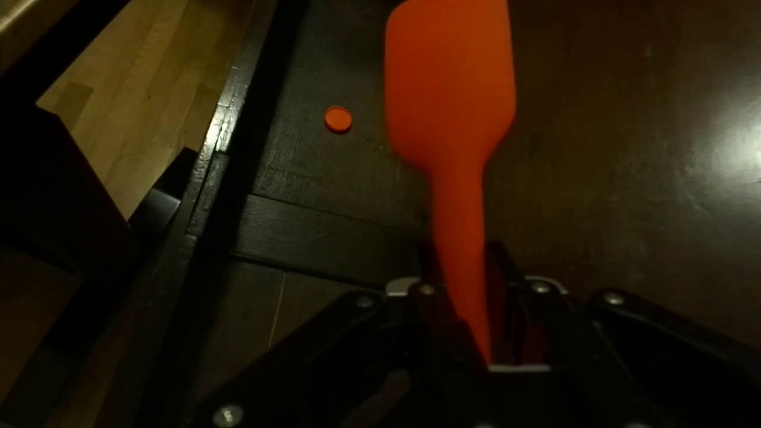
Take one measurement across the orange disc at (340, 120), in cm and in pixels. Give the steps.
Physical size ≈ 3.4 cm
Edges: (323, 120), (352, 120)
Apparent size = 352 − 323 = 29 px
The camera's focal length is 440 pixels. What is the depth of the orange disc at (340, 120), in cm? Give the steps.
Depth = focal length × physical size / apparent size = 440 × 3.4 / 29 = 51.6 cm
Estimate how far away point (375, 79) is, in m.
0.55
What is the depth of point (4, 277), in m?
0.92
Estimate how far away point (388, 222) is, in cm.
47.5
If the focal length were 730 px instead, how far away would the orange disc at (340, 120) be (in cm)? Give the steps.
Depth = focal length × physical size / apparent size = 730 × 3.4 / 29 = 85.6 cm
